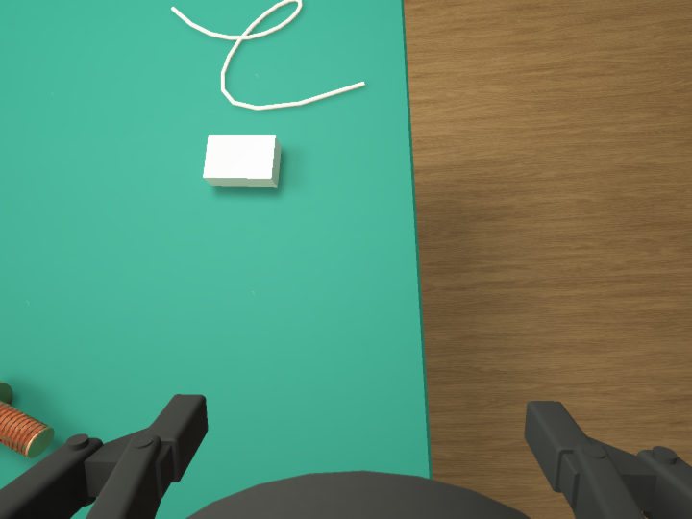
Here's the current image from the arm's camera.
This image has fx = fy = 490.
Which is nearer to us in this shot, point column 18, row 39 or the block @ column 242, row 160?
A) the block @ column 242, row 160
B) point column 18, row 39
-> A) the block @ column 242, row 160
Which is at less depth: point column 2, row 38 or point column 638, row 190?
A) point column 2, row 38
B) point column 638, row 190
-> A) point column 2, row 38
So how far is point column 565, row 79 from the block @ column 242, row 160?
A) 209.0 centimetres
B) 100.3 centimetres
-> B) 100.3 centimetres
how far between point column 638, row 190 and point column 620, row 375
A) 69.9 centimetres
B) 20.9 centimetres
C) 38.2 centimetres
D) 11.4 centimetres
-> C) 38.2 centimetres
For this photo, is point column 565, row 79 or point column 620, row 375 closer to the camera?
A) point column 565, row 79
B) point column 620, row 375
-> B) point column 620, row 375
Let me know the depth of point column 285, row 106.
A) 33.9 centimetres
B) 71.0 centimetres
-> A) 33.9 centimetres
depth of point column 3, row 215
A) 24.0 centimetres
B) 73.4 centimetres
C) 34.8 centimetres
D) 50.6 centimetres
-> C) 34.8 centimetres
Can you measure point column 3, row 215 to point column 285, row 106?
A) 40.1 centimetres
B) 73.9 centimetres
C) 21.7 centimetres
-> C) 21.7 centimetres
